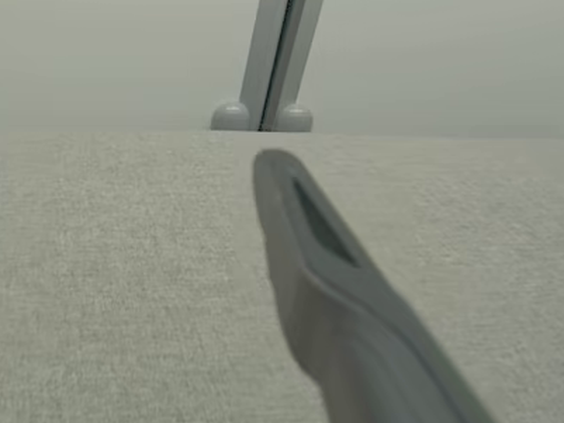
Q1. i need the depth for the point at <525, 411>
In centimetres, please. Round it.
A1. 27

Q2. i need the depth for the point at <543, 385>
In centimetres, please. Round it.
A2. 28

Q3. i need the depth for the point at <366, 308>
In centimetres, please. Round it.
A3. 8

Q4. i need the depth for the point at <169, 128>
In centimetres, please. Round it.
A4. 71

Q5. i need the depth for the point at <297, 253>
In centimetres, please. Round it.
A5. 9

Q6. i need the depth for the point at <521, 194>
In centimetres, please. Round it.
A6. 41

